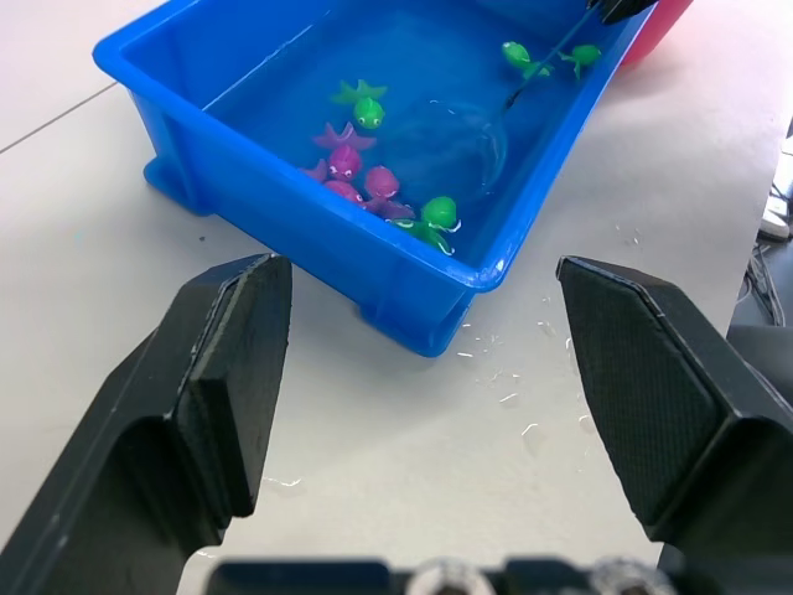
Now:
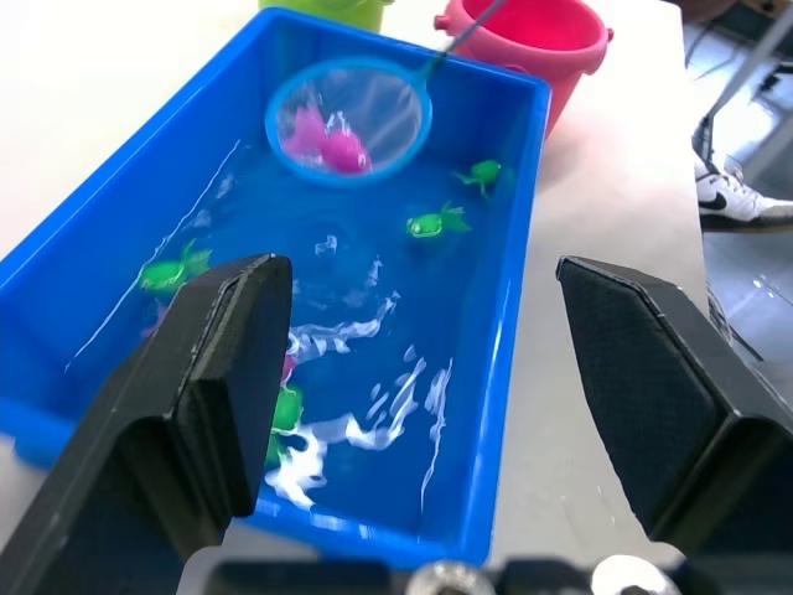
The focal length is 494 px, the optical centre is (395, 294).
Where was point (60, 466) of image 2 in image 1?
on the gripper
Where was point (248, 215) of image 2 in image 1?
[357, 48]
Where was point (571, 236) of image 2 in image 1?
[642, 144]
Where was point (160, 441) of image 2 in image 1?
on the gripper
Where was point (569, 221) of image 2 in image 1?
[645, 131]
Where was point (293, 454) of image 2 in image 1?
hidden
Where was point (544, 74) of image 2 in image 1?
out of view
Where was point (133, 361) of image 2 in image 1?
on the gripper
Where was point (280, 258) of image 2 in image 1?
on the gripper
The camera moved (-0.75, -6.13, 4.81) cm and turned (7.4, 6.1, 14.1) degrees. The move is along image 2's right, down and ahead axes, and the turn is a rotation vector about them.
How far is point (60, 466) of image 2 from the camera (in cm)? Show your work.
Same point in image 1: it moves with the camera, so can't triangulate
Estimated depth ~ 5.2 cm
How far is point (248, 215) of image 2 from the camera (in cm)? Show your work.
Same point in image 1: (357, 48)
Lens distortion: small
With the camera's turn undone = (357, 48) rotated by (-7.4, -6.1, -14.1) degrees = (258, 141)
Shift in y = 141 - 215 = -74 px
Pixels from centre = 141 - 294 = -153 px
Depth = (focal length * move down - pixels from centre * move ahead) / shift = (494 * (-6.13) - (-153) * 4.81) / (-74) = (-3028.22 - (-735.93)) / (-74) = -2292.29 / (-74) = 31.0 cm
